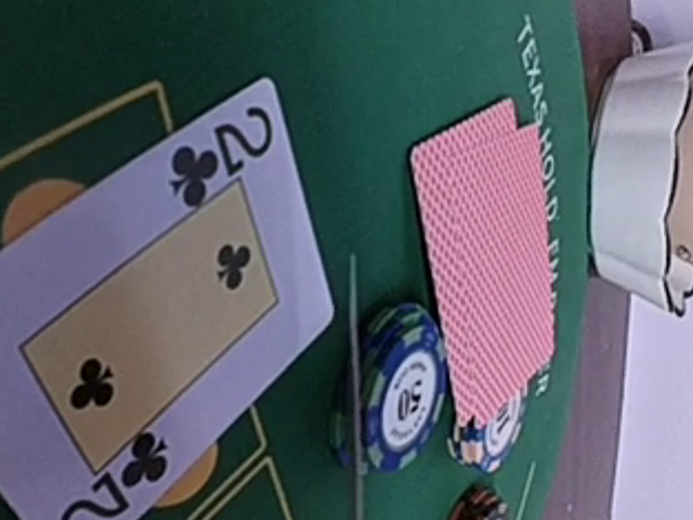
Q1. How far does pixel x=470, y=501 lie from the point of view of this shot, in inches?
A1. Approximately 10.6 in.

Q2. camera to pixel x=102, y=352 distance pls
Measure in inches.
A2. Approximately 5.0 in.

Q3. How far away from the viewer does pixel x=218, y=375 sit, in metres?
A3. Approximately 0.152 m.

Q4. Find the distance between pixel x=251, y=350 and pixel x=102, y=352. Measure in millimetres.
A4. Approximately 39 mm.

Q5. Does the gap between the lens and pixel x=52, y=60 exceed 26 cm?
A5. No.

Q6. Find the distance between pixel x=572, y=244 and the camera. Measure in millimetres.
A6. Approximately 322 mm.

